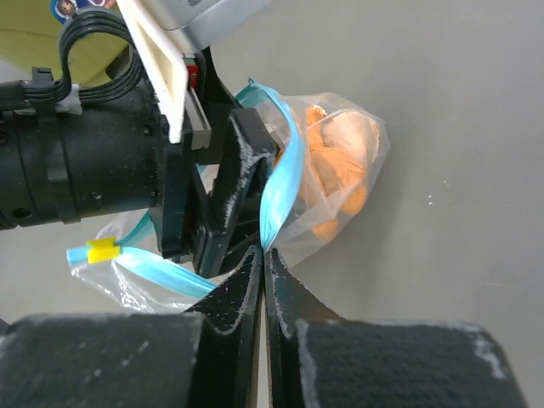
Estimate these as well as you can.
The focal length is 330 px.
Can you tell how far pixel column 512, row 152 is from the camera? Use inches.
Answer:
Approximately 8.9 in
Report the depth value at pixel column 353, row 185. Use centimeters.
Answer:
Approximately 21.4 cm
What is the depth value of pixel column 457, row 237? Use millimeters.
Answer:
Approximately 225 mm
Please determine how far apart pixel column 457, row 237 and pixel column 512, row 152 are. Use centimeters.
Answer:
Approximately 7.0 cm
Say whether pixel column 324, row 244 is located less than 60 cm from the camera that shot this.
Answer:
Yes
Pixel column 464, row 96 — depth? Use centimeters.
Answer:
Approximately 24.9 cm
